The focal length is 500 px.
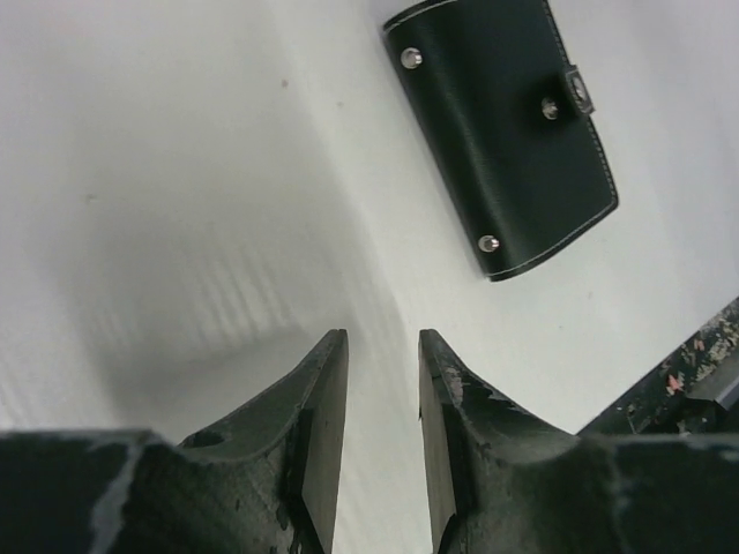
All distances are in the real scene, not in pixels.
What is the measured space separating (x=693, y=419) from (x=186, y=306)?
0.893 ft

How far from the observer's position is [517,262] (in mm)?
190

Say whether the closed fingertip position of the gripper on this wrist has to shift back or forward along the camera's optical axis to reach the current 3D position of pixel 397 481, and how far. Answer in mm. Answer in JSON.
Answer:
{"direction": "forward", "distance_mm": 25}

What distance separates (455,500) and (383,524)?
0.354 feet

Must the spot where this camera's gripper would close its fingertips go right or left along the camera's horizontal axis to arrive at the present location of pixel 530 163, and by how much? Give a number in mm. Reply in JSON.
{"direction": "right", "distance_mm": 60}

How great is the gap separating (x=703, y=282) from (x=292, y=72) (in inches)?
10.00

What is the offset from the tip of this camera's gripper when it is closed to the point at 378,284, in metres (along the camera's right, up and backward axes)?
(-0.001, 0.016, -0.028)

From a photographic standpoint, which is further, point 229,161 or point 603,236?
point 603,236

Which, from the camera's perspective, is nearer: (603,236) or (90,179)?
(90,179)

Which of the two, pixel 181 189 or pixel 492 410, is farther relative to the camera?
pixel 181 189

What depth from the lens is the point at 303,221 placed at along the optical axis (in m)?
0.17

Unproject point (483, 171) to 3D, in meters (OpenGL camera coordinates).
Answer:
(0.043, 0.040, -0.186)

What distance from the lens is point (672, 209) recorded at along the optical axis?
0.877 ft

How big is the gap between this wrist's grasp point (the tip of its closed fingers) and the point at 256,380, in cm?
4.1

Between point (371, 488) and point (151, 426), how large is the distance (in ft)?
0.24

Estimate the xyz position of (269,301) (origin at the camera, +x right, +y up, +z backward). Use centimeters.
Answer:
(-3.1, -0.8, -15.8)

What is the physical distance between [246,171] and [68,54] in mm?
55

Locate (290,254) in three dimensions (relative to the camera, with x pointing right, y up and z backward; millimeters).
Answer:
(-25, 7, -162)

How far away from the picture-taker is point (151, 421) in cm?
14.0

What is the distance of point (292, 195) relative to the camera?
16.5 cm

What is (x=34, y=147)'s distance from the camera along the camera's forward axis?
0.13 metres

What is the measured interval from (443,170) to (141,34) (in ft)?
0.35

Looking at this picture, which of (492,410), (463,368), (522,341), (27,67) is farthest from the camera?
(522,341)

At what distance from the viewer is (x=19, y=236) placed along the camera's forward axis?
129 mm

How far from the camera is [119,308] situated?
138 millimetres

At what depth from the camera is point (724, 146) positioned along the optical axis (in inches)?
11.77

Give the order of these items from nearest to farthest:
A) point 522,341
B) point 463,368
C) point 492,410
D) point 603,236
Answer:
point 492,410 → point 463,368 → point 522,341 → point 603,236
